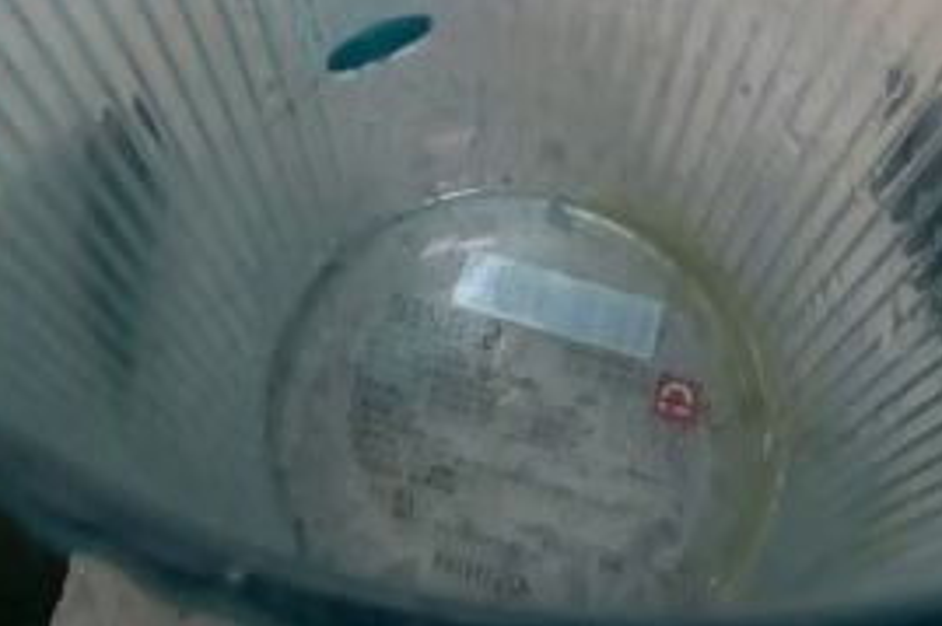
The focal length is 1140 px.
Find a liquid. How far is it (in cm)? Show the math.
Location: (523, 456)
Opposite edges: (275, 380), (771, 418)
Apparent span = √((771 - 275)² + (418 - 380)²) = 497 px
Real span ≈ 6.2 cm
Depth = focal length × real span / apparent span = 1140 × 6.2 / 497 = 14.2 cm
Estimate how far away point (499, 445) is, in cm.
14.0
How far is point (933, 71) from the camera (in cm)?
11.3
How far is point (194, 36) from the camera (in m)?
0.118
